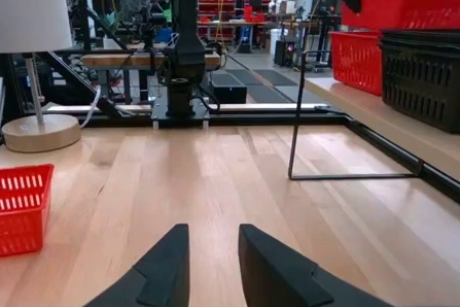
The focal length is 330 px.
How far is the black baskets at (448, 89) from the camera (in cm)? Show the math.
Actual size ≈ 7.4 cm
Edge pixels: (448, 30), (448, 132)
Apparent size = 132 − 30 = 102 px
Depth = focal length × actual size / apparent size = 330 × 7.4 / 102 = 23.9 cm
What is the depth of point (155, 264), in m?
0.075
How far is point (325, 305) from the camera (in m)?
0.059
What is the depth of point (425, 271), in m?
0.337
